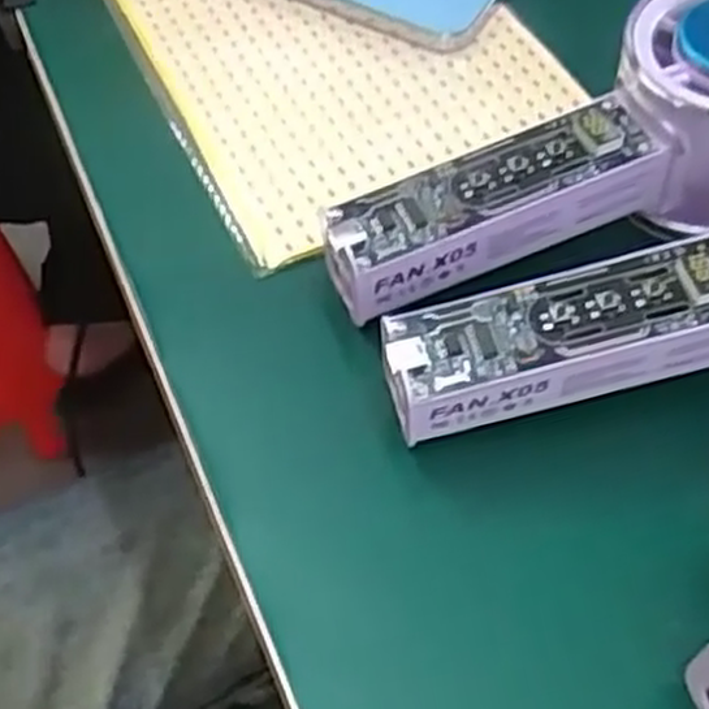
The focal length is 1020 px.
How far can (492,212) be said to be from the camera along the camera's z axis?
274 mm

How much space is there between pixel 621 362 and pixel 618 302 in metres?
0.015

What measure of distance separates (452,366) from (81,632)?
276 mm

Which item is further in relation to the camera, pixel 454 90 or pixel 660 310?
pixel 454 90

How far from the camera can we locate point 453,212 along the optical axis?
0.274m

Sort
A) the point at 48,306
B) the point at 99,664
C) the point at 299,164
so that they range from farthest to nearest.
the point at 48,306 → the point at 99,664 → the point at 299,164

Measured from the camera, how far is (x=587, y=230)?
0.296 m

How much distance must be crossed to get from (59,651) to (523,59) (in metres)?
0.313

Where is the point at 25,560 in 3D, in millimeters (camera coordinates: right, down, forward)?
(-151, 94, 467)

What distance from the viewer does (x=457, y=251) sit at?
276mm

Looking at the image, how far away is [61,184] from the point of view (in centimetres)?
68.3

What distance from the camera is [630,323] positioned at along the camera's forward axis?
9.92 inches

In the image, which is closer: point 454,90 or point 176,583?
point 454,90

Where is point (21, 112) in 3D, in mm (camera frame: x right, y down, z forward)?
(-211, -153, 630)

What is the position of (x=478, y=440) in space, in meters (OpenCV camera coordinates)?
(0.032, 0.022, 0.270)

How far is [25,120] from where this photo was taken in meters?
0.636

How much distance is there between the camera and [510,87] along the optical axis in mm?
346

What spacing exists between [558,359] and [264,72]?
158 millimetres

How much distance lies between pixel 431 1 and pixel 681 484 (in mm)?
204

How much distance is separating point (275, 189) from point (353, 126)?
0.040m

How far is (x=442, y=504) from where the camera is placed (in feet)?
0.872

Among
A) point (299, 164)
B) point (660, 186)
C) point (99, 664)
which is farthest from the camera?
point (99, 664)

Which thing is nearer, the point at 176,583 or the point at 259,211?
the point at 259,211
